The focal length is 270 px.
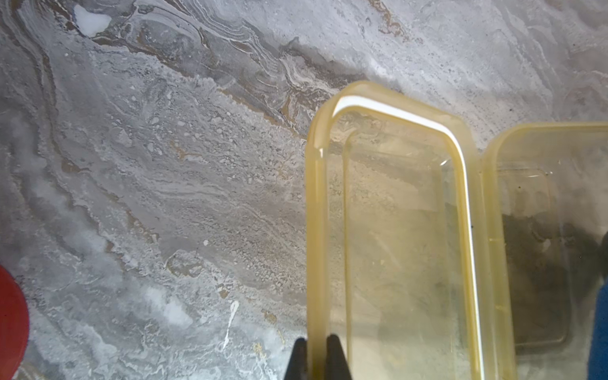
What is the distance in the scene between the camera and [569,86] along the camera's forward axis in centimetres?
24.7

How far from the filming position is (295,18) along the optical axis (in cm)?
21.0

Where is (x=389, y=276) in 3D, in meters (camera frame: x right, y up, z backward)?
(0.066, -0.062, -0.197)

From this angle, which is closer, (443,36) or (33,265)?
(33,265)

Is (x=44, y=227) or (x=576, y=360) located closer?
(x=44, y=227)

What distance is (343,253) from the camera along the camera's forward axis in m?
0.193

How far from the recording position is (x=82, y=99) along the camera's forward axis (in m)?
0.180

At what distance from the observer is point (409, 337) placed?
7.63 inches

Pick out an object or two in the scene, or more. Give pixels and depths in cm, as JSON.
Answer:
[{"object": "small yellow lunch box", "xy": [397, 268], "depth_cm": 19.9}]

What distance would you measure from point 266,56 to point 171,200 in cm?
11.7

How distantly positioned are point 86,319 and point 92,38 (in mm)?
165

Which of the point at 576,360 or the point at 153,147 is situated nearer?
the point at 153,147

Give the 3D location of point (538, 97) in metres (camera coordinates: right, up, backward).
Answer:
(0.223, 0.081, -0.239)

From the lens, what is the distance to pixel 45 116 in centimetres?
17.6

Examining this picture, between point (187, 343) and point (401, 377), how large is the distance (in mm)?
152

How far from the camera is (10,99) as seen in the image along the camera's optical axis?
0.174m

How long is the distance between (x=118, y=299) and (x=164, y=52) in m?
0.152

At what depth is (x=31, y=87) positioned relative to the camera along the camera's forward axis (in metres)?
0.177
